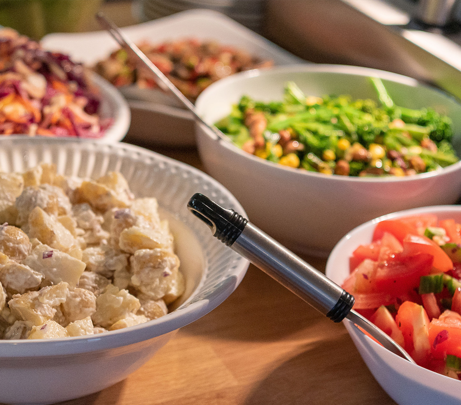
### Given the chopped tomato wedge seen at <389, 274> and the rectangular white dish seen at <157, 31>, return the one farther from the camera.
The rectangular white dish.

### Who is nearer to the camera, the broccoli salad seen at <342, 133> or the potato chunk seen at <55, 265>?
The potato chunk.

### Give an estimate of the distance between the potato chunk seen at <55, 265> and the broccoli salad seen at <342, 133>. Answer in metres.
0.315 metres.

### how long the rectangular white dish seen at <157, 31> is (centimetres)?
29.6 centimetres.

